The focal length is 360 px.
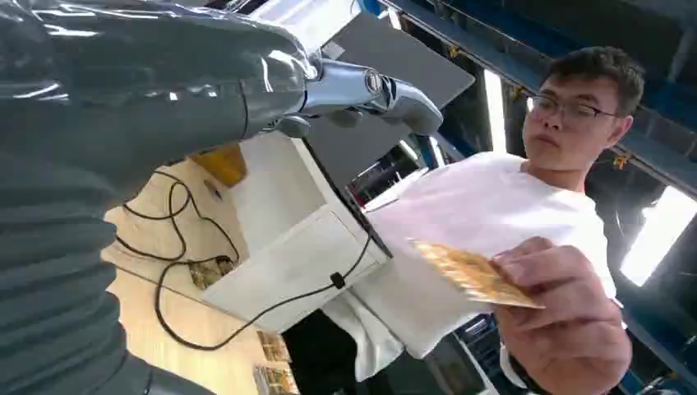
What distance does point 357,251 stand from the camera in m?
0.60

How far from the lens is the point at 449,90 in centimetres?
49.9

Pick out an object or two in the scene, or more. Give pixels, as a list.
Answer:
- card (473, 275)
